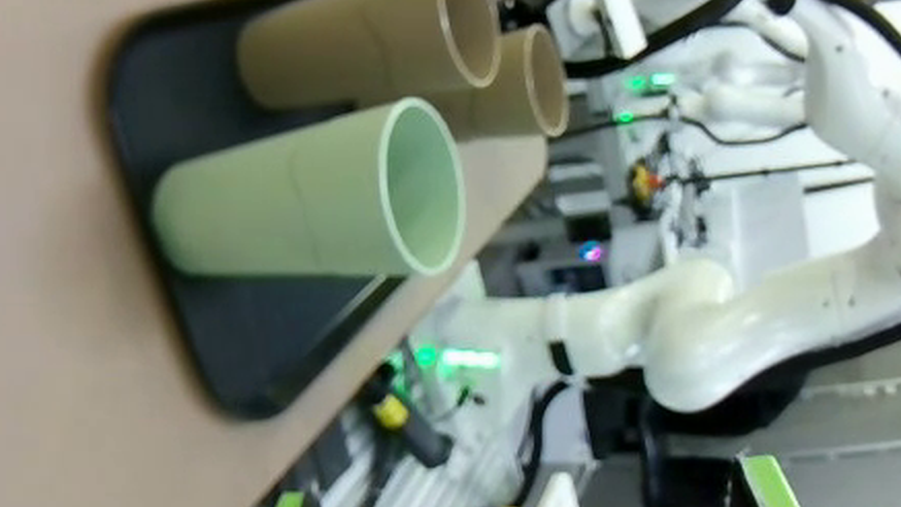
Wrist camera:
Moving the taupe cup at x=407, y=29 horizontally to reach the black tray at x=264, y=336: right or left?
Left.
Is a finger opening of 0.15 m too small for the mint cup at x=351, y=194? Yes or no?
No.
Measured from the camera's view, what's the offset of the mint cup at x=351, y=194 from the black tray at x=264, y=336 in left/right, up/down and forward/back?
Right: 0.083 m, up: 0.089 m, back: 0.152 m.
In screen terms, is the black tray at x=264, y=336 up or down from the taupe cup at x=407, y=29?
Down.
